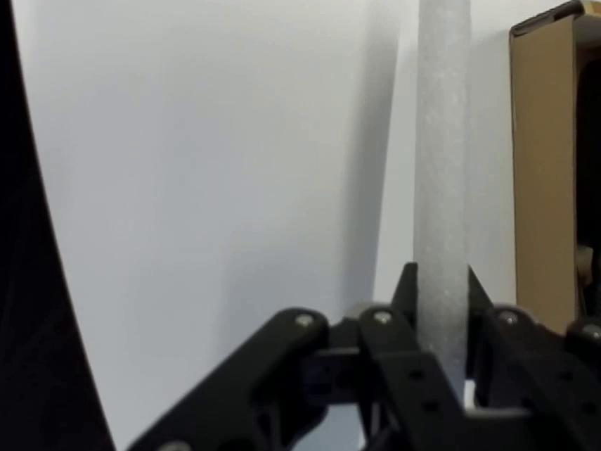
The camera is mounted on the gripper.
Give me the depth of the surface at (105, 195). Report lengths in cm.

21.8cm

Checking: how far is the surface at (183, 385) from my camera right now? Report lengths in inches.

9.1in

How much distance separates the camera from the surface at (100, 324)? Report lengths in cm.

21.9cm

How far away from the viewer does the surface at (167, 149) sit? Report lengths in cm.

22.7cm

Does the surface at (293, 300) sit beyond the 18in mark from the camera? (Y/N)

N

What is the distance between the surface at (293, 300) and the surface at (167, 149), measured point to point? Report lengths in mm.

90mm

